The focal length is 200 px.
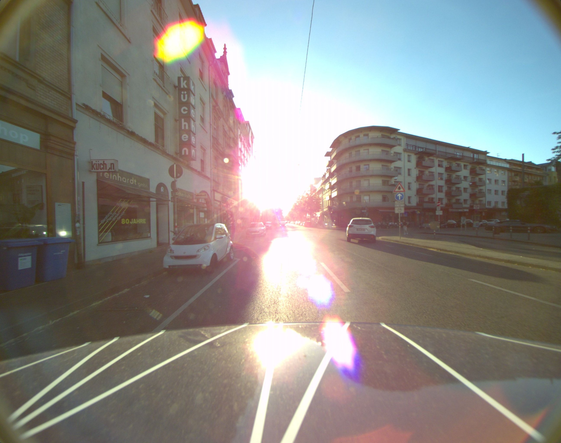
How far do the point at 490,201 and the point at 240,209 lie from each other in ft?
219

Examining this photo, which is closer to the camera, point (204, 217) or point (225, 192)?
point (204, 217)

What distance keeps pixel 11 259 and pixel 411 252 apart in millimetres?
13542

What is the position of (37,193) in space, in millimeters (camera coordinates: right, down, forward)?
(-6576, -810, 5297)

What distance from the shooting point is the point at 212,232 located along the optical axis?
22.0 ft

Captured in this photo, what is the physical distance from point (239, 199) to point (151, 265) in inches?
872

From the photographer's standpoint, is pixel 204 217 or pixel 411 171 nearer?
pixel 204 217

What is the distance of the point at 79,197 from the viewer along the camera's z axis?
623cm

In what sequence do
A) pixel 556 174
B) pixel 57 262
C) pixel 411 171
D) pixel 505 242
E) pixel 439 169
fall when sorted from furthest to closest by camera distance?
pixel 556 174, pixel 439 169, pixel 411 171, pixel 505 242, pixel 57 262

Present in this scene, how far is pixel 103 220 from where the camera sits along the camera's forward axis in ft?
23.0

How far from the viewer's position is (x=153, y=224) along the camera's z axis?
9.71 metres

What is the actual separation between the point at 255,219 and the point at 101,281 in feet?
129

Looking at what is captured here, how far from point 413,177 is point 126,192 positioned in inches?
1837

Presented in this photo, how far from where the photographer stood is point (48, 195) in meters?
5.40

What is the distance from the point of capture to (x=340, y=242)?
14.3 metres

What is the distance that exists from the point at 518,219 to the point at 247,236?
102ft

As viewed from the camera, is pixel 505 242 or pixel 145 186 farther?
pixel 505 242

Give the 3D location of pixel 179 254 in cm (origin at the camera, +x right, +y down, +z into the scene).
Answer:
(-302, 90, 583)

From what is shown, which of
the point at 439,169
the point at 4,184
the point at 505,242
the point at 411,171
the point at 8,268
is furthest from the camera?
the point at 439,169

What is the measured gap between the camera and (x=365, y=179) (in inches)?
1428

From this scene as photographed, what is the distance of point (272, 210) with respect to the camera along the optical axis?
3085 inches

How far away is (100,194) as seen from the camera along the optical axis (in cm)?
769

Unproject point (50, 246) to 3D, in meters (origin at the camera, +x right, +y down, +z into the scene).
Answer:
(-5.65, 0.55, 4.81)
